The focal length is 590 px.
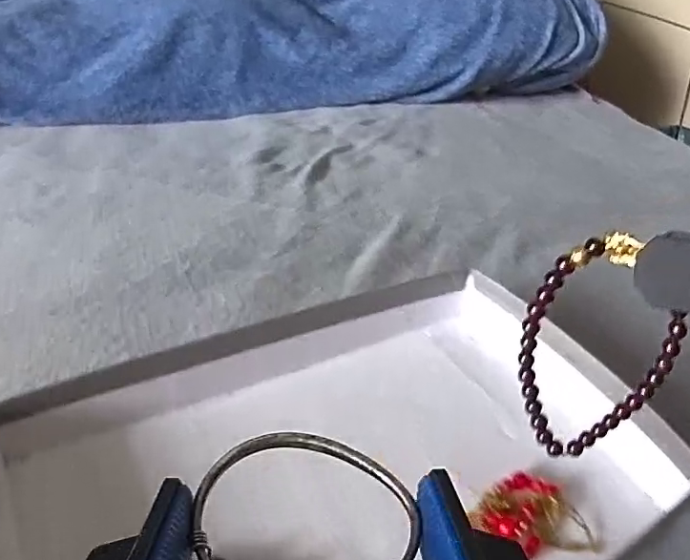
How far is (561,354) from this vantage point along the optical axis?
1.008ft

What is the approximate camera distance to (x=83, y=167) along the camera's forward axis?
0.585m

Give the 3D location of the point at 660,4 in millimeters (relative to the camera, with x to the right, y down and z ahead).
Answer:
(875, -784, 1333)

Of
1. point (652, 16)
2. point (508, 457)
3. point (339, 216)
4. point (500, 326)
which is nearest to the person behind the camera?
point (508, 457)

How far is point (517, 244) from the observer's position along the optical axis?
0.485m

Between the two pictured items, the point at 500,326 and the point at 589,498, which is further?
the point at 500,326

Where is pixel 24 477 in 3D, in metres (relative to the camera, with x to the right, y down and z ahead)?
(-0.153, 0.092, 0.240)

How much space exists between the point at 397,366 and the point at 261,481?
0.108 m

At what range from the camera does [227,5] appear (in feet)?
2.639

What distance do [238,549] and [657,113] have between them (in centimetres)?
164.0

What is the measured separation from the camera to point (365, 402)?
0.304 metres

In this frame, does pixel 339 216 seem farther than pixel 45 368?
Yes

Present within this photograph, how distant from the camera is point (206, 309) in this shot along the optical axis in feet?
1.235

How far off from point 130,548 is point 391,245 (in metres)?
0.389

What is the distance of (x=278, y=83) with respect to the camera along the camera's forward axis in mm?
832

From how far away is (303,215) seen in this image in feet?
1.610

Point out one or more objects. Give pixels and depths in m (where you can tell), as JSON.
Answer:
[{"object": "grey tray", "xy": [21, 428], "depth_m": 0.245}, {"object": "thin silver wire bangle", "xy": [308, 469]}, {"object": "blue blanket", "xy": [212, 2], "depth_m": 0.799}, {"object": "grey bedspread", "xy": [21, 214], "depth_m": 0.479}]

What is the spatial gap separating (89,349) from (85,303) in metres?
0.051
